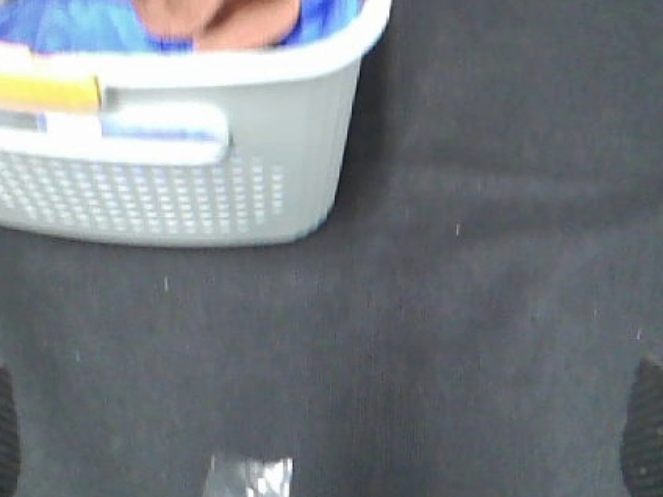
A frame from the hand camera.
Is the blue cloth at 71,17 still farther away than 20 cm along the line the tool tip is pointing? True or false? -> True
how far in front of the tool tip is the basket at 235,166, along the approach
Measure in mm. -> 268 mm in the pointing direction.
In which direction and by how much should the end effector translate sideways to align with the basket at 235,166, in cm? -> From here, 4.0 cm to the left.
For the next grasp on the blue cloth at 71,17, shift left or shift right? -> Easy: left.
